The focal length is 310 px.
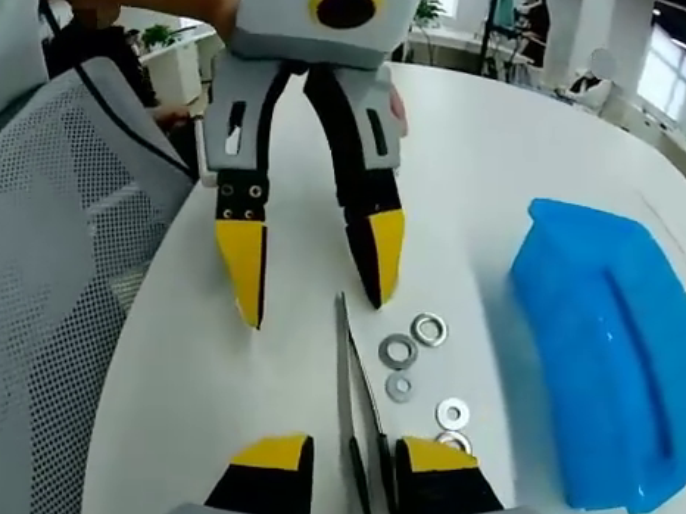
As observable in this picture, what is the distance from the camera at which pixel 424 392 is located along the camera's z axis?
13.1cm

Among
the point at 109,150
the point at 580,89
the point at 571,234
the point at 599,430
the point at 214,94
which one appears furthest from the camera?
the point at 580,89

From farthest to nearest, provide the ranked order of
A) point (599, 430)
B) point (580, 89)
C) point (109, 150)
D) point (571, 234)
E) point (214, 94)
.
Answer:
point (580, 89) > point (109, 150) > point (571, 234) > point (214, 94) > point (599, 430)

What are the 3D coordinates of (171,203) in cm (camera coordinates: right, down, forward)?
(-15.3, -5.2, 24.8)

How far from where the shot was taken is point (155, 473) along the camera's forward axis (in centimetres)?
9.7

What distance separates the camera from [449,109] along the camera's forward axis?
40.1 cm

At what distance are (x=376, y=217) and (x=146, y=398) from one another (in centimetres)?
14.9

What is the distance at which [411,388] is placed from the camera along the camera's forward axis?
13.3 cm

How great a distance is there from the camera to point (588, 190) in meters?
0.28

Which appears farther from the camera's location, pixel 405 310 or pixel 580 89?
pixel 580 89

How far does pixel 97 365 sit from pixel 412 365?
0.21 m

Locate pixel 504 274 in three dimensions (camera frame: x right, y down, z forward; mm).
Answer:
(104, 9, 183)

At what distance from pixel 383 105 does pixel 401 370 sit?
0.447ft

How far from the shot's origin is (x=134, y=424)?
112mm

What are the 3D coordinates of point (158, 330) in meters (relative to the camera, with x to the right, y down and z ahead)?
(-0.105, 0.038, 0.150)

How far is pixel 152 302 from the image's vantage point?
0.16 meters

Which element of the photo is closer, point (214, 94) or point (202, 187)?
point (214, 94)

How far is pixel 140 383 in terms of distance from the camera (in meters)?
0.13

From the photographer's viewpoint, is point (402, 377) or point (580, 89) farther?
point (580, 89)

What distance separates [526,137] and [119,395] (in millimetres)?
503

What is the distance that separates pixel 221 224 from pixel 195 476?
0.11 meters

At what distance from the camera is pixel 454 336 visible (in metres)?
0.15
